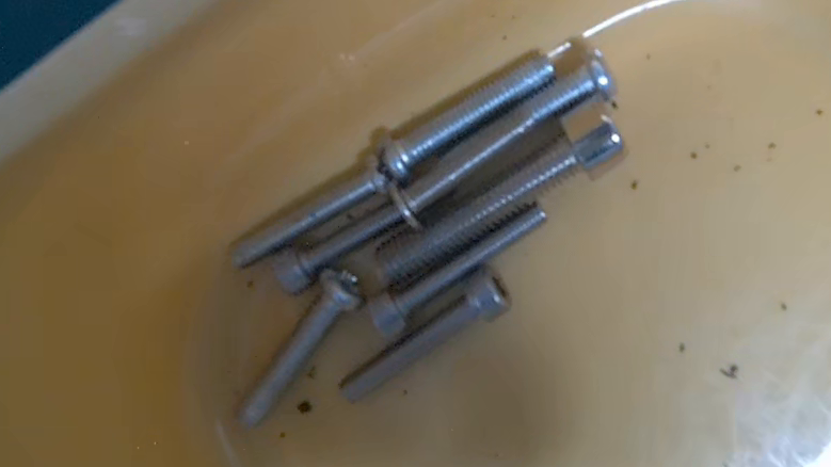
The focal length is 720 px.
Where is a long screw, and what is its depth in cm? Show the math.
Location: (411, 255)
Edge pixels: (380, 274), (617, 129)
Apparent span = sqrt((617 - 380)^2 + (274 - 129)^2) = 278 px
Physical span ≈ 4.8 cm
Distance from the camera = focal length * physical span / apparent span = 720 * 4.8 / 278 = 12.4 cm
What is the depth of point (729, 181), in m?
0.123
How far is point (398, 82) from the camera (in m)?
0.125
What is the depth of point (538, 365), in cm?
12.9
